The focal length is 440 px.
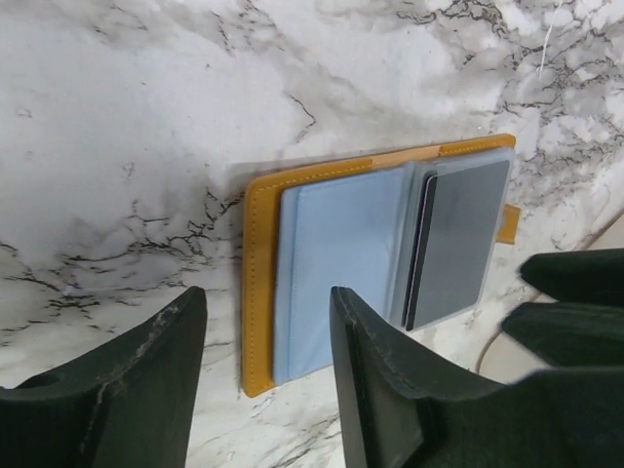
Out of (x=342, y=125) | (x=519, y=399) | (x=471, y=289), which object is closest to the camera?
(x=519, y=399)

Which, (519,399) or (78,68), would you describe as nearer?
(519,399)

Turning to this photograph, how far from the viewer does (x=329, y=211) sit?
0.18 metres

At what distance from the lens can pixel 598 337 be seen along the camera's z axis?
0.468ft

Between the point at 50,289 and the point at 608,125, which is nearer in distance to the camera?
the point at 50,289

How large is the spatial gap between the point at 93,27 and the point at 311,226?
97 mm

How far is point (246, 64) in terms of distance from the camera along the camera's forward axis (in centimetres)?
14.2

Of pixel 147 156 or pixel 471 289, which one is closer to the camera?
pixel 147 156

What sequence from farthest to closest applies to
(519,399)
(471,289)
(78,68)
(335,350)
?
(471,289), (335,350), (78,68), (519,399)

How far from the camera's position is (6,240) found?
12.2 cm

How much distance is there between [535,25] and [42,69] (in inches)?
8.27

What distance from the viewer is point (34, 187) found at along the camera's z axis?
0.12 meters

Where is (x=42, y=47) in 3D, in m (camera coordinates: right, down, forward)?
(-0.069, -0.047, 0.110)

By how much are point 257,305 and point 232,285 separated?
0.01 metres

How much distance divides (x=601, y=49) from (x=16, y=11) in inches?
11.07

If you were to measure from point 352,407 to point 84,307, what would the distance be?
0.309 ft

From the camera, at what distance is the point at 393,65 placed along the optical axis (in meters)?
0.18

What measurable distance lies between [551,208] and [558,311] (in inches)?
6.53

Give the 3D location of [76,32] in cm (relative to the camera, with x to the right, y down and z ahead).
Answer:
(-6.1, -5.2, 11.3)

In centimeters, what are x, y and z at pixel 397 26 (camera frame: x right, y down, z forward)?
(3.2, -7.8, 17.0)

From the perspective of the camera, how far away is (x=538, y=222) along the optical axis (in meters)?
0.29

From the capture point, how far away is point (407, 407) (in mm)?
60

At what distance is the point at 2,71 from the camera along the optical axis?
107 millimetres
